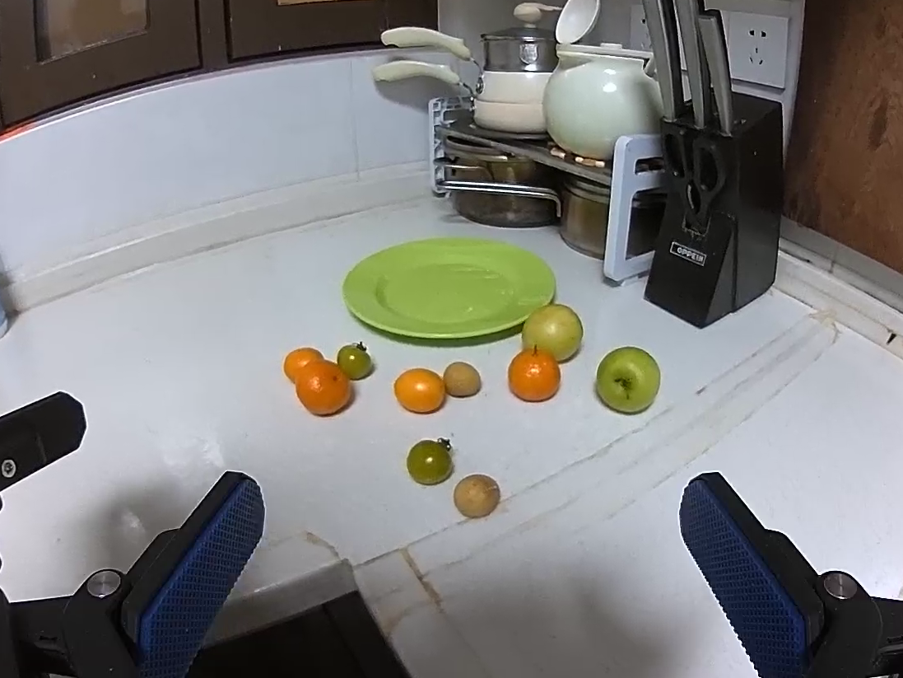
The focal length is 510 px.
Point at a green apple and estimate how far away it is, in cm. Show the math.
Pixel: (627, 372)
Endpoints: (618, 410), (638, 348)
Apparent span = √((638 − 618)² + (410 − 348)²) = 65 px
Physical span ≈ 4.8 cm
Depth = focal length × physical span ÷ apparent span = 510 × 4.8 ÷ 65 = 37.7 cm
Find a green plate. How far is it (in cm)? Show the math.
Pixel: (449, 287)
Endpoints: (343, 289), (555, 289)
Apparent span = 555 − 343 = 212 px
Physical span ≈ 21.8 cm
Depth = focal length × physical span ÷ apparent span = 510 × 21.8 ÷ 212 = 52.4 cm
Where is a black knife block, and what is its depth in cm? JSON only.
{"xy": [719, 268], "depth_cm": 44.8}
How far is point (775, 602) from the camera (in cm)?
6.4
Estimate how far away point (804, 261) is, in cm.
52.7
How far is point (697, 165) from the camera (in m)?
0.402
